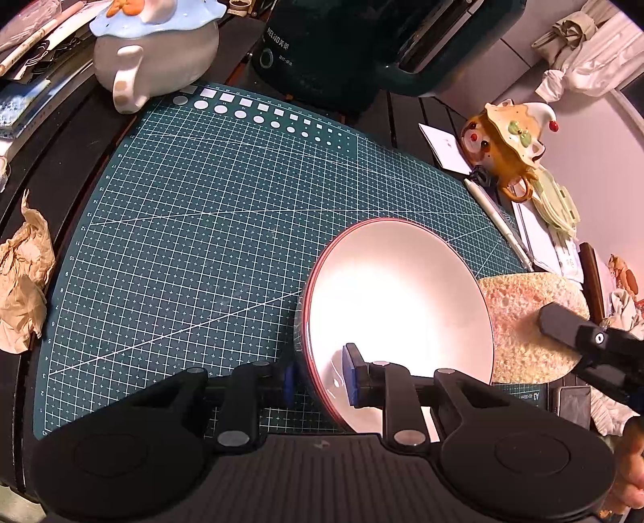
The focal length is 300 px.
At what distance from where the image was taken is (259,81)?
0.811 feet

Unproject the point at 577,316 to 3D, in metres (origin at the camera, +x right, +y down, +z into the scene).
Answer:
(0.142, 0.020, 0.121)

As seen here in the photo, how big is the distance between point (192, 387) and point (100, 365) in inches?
3.70

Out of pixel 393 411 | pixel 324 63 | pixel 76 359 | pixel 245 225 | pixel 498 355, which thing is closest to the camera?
pixel 393 411

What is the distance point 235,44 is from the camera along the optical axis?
0.847 feet

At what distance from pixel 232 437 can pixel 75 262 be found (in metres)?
0.151

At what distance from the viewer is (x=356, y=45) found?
20.1 cm

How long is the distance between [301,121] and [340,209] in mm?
97

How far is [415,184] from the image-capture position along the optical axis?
27.8cm

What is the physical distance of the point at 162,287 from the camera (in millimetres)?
153

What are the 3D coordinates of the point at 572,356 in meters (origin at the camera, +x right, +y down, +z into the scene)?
(0.143, 0.043, 0.123)

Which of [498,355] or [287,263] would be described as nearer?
[498,355]

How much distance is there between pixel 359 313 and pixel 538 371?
0.113 meters

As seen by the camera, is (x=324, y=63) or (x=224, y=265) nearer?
(x=224, y=265)

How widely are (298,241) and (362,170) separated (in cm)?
10.2

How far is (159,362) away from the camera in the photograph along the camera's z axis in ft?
0.459

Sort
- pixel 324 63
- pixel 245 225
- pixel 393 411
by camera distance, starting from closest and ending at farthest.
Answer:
1. pixel 393 411
2. pixel 245 225
3. pixel 324 63

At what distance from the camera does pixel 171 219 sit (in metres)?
0.167

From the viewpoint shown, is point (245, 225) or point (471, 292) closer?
point (471, 292)

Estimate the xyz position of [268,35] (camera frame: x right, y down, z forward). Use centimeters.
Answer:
(-5.2, -23.7, 21.3)

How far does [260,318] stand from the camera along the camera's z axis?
0.172 metres

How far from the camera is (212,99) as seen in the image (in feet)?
0.693

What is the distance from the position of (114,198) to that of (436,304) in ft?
0.708
